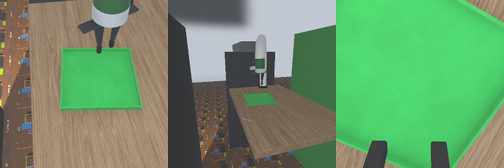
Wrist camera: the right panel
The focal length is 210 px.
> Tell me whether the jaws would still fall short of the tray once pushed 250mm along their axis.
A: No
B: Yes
A
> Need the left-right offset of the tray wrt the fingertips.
15mm to the left.
